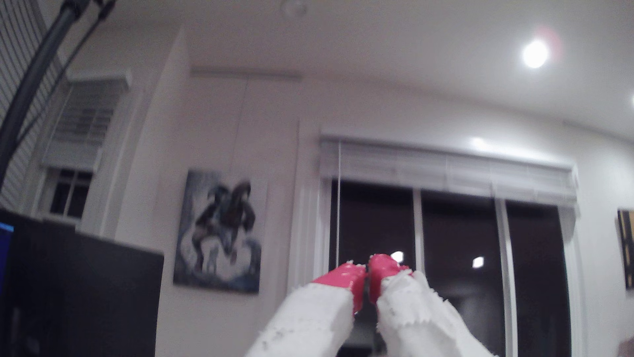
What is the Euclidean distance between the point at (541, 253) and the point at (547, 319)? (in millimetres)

254 millimetres

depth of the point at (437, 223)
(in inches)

50.0 inches

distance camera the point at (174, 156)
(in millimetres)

1168 millimetres

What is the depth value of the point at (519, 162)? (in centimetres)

134.9 centimetres

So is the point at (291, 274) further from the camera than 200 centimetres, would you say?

no

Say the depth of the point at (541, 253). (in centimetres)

129.0 centimetres

